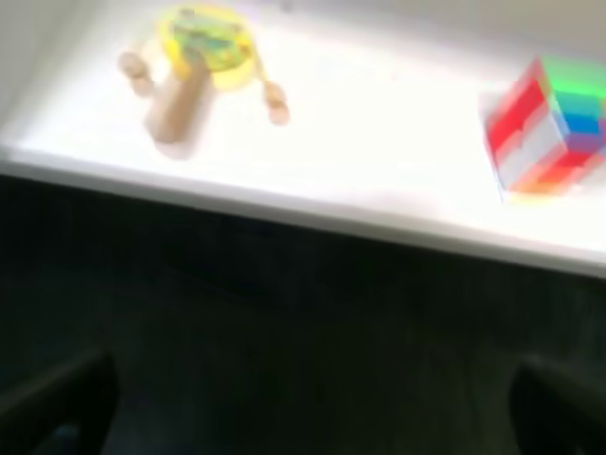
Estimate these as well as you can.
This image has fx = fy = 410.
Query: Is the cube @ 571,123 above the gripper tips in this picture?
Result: yes
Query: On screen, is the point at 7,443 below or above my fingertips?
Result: below
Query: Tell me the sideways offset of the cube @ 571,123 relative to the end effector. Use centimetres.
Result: right 12.0
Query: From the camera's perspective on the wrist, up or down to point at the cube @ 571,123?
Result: up
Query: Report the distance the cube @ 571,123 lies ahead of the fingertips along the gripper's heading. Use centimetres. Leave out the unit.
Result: 12.6
